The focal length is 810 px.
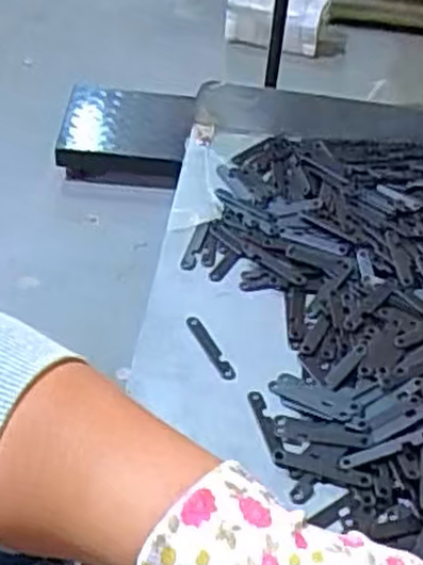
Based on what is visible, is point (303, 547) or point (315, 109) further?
point (315, 109)

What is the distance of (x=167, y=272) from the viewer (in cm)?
52.7

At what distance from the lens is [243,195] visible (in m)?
0.59

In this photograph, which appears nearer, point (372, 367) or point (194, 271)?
point (372, 367)

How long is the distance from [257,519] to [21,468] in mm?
90

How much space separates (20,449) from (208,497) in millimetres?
73

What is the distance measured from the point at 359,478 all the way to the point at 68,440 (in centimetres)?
17.3

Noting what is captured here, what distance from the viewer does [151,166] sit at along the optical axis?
1.83 metres

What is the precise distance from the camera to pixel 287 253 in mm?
544

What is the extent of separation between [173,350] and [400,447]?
14.3 cm

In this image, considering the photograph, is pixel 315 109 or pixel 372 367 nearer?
pixel 372 367

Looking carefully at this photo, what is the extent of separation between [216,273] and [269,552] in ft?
0.88

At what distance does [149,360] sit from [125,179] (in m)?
1.41

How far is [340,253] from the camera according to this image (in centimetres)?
53.9

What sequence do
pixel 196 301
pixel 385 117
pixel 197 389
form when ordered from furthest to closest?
pixel 385 117
pixel 196 301
pixel 197 389

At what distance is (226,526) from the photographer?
286 mm

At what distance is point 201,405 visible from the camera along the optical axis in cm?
44.8

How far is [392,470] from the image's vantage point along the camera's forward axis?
41.1 cm

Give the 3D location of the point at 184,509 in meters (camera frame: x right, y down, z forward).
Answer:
(-0.010, 0.082, 0.289)

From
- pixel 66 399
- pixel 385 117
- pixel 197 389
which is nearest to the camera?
pixel 66 399

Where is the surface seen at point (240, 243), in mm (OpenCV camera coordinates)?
(19, -26, 549)

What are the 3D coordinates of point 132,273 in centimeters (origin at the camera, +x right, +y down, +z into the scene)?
(-16.8, -1.8, 173.0)

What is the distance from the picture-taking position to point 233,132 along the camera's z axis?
659mm
